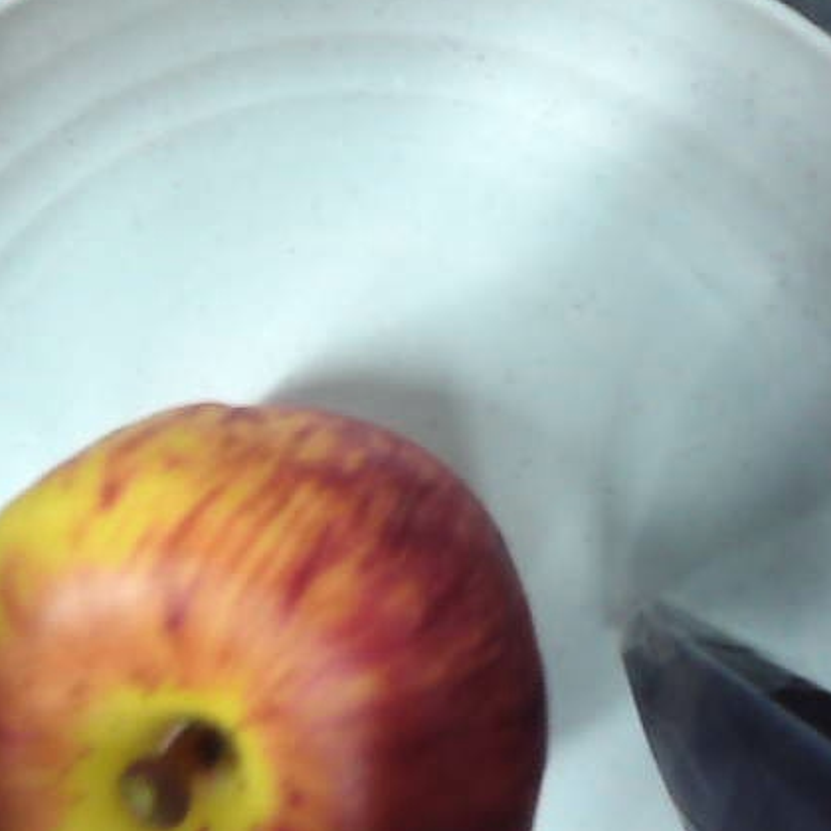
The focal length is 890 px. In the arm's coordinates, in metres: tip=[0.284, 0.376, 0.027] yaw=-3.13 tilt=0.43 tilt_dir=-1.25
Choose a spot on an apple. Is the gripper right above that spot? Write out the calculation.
Apple: pixel (242, 665)
Where the gripper would land: (325, 616)
Error right in the image ~ 0.000 m
Error up in the image ~ 0.004 m
Image right, in the arm's axes = (cos(yaw), sin(yaw)) = (cos(-3.13), sin(-3.13)) = (-1.000, -0.012)
Image up, in the arm's axes = (-sin(yaw), cos(yaw)) = (0.012, -1.000)
Move = error right * image right + error up * image up = 0.000 * (-1.000, -0.012) + 0.004 * (0.012, -1.000) = (0.000, -0.004) m
Goal = tip + move = (0.284, 0.376) + (0.000, -0.004) = (0.284, 0.372) m
Distance to move = sqrt(0.000**2 + (-0.004)**2) = 0.004 m
Lined up (within 0.02 m)? 0.004 < 0.02, so yes
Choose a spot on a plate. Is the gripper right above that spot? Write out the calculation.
Plate: pixel (270, 210)
Where the gripper would land: (325, 616)
Error right in the image ~ -0.010 m
Error up in the image ~ 0.063 m
Image right, in the arm's axes = (cos(yaw), sin(yaw)) = (cos(-3.13), sin(-3.13)) = (-1.000, -0.012)
Image up, in the arm's axes = (-sin(yaw), cos(yaw)) = (0.012, -1.000)
Move = error right * image right + error up * image up = -0.010 * (-1.000, -0.012) + 0.063 * (0.012, -1.000) = (0.011, -0.063) m
Goal = tip + move = (0.284, 0.376) + (0.011, -0.063) = (0.295, 0.313) m
Distance to move = sqrt(0.011**2 + (-0.063)**2) = 0.064 m
Lined up (within 0.02 m)? 0.064 >= 0.02, so no
